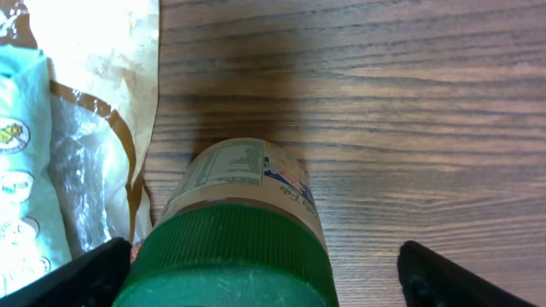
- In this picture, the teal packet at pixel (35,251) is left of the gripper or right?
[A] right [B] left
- B
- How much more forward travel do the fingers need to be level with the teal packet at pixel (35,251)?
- 12 mm.
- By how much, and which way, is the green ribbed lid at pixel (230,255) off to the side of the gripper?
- Left 9 mm.
